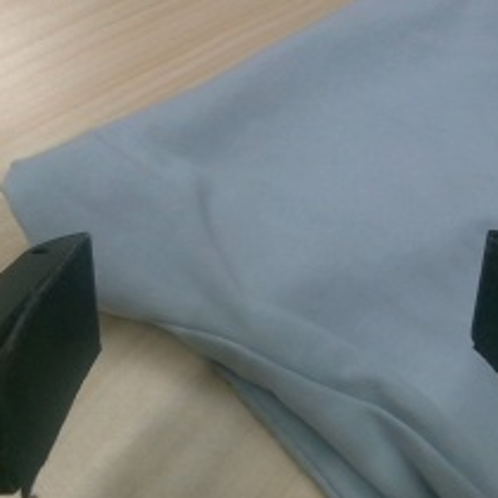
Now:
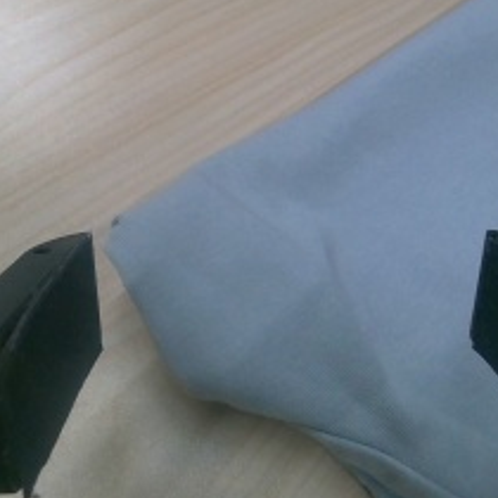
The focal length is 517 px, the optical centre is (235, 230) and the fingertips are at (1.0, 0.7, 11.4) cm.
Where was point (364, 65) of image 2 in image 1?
[261, 52]
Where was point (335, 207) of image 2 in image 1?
[217, 161]
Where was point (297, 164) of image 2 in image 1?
[183, 127]
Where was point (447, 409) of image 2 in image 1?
[290, 307]
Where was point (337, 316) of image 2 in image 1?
[201, 236]
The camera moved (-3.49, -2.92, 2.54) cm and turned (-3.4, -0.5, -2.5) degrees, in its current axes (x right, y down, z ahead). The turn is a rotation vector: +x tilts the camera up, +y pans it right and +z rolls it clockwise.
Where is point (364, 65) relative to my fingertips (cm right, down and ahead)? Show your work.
In image 1: (261, 52)
Lens distortion: small
With the camera's turn undone = (261, 52) rotated by (3.4, 0.5, 2.5) degrees = (275, 18)
Parallax in x = 275 - 364 = -89 px
Pixels from centre = 275 - 235 = 40 px
Depth = (focal length × move right - pixels from centre × move ahead) / parallax = (517 × (-3.49) - 40 × 2.54) / (-89) = (-1804.33 - 101.6) / (-89) = -1905.93 / (-89) = 21.4 cm
Right of the camera = (x - centre x) × depth / focal length = (364 - 235) × 21.4 / 517 = 5.3 cm
Down from the camera = (y - centre y) × depth / focal length = (65 - 230) × 21.4 / 517 = -6.8 cm
Offset = (right, down, depth) - fingertips = (5.3, -6.8, 21.4) - (1.0, 0.7, 11.4) = (4.3, -7.5, 10.0) cm
Between the fingers? no
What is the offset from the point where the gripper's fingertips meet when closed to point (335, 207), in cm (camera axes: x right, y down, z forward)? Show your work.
In image 1: (217, 161)
Lens distortion: small
With the camera's turn undone = (217, 161) rotated by (3.4, 0.5, 2.5) degrees = (225, 129)
Parallax in x = 225 - 335 = -110 px
Pixels from centre = 225 - 235 = -10 px
Depth = (focal length × move right - pixels from centre × move ahead) / parallax = (517 × (-3.49) - (-10) × 2.54) / (-110) = (-1804.33 - (-25.4)) / (-110) = -1778.93 / (-110) = 16.2 cm
Right of the camera = (x - centre x) × depth / focal length = (335 - 235) × 16.2 / 517 = 3.1 cm
Down from the camera = (y - centre y) × depth / focal length = (207 - 230) × 16.2 / 517 = -0.7 cm
Offset = (right, down, depth) - fingertips = (3.1, -0.7, 16.2) - (1.0, 0.7, 11.4) = (2.1, -1.4, 4.8) cm
Between the fingers? no
